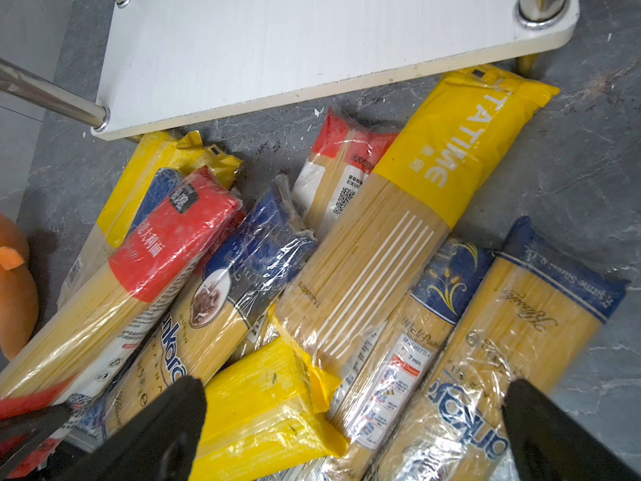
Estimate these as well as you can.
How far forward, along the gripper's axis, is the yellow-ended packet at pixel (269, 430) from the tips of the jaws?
The yellow-ended packet at pixel (269, 430): 8.1 cm.
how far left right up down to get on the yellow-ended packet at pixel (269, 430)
Jog 6.2 cm left and 15.7 cm down.
